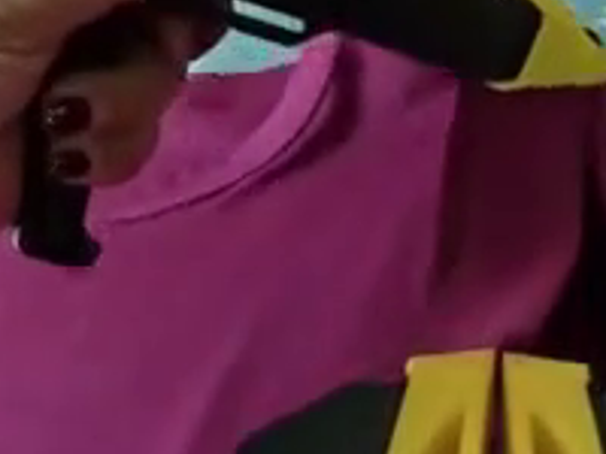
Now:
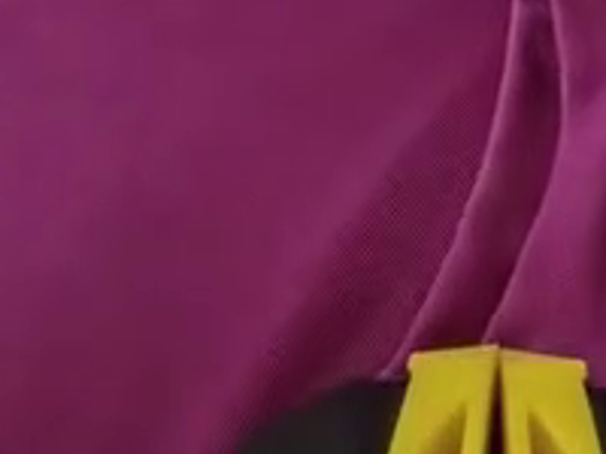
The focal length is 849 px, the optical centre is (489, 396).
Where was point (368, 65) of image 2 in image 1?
[197, 329]
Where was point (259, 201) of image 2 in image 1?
[138, 443]
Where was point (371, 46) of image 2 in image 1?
[198, 315]
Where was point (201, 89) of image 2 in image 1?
[96, 380]
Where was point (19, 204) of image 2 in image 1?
out of view
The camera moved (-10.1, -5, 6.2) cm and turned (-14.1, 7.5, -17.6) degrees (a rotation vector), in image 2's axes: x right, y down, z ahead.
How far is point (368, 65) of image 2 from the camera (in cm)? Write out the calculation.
Same point in image 1: (197, 329)
Lens distortion: too large to triangulate
Estimated depth ≈ 24.2 cm
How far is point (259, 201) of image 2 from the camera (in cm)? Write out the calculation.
Same point in image 1: (138, 443)
Lens distortion: too large to triangulate
Estimated depth ≈ 22.3 cm
